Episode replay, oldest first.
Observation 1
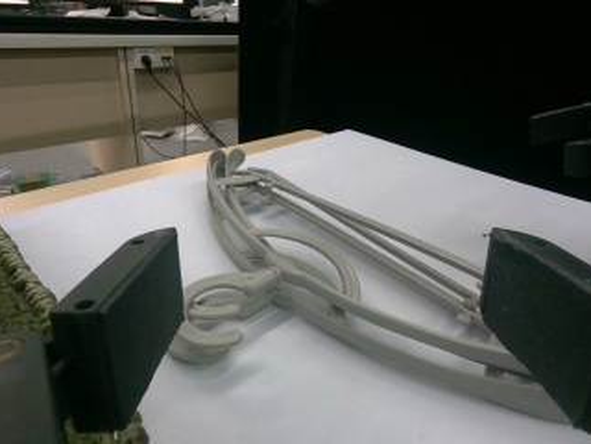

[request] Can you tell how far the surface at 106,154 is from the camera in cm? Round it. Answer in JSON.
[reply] {"result_cm": 191}
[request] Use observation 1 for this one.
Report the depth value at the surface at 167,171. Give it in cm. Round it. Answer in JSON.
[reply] {"result_cm": 57}
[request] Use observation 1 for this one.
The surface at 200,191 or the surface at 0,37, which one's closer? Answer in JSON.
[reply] {"result": "surface at 200,191"}
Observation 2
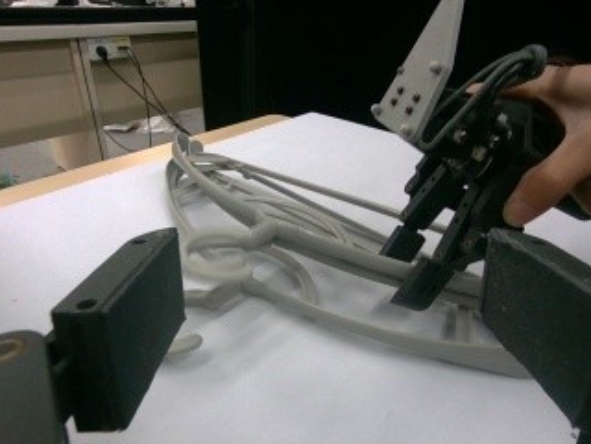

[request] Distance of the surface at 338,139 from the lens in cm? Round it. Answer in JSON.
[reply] {"result_cm": 62}
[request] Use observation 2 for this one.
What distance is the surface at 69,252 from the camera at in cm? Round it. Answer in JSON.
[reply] {"result_cm": 34}
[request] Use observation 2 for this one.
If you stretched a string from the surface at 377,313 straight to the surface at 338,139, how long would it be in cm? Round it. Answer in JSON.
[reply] {"result_cm": 38}
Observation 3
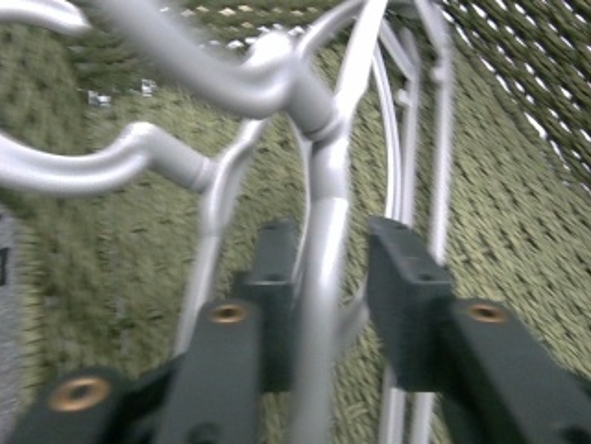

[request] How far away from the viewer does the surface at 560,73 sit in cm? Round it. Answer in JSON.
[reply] {"result_cm": 21}
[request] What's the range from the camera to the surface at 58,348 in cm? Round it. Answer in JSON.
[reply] {"result_cm": 13}
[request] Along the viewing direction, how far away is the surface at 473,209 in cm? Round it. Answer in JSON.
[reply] {"result_cm": 21}
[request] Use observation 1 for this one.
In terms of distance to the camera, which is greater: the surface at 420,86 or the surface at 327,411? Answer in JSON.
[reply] {"result": "surface at 420,86"}
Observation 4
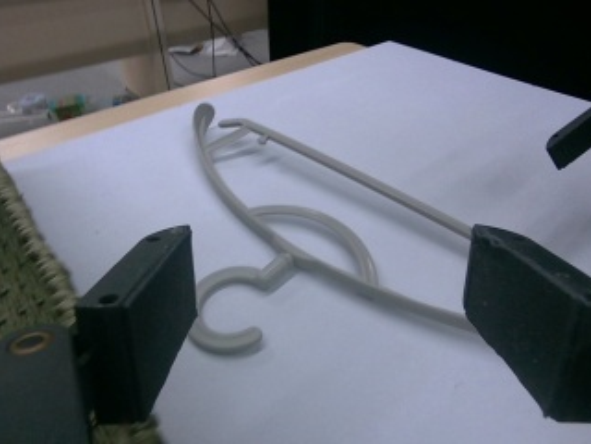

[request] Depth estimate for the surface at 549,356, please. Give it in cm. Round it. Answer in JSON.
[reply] {"result_cm": 7}
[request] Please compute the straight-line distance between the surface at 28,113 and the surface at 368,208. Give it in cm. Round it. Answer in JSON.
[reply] {"result_cm": 201}
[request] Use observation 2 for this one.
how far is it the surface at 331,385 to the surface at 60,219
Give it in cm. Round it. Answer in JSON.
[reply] {"result_cm": 31}
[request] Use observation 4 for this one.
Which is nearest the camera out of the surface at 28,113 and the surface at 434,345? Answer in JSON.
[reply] {"result": "surface at 434,345"}
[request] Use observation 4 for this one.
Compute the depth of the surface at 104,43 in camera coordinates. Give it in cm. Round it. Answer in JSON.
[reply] {"result_cm": 144}
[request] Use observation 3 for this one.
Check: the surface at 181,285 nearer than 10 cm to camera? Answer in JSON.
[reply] {"result": false}
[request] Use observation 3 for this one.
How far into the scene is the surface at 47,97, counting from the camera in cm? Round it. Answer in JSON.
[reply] {"result_cm": 18}
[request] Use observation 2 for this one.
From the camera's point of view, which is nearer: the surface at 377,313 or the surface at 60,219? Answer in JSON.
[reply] {"result": "surface at 377,313"}
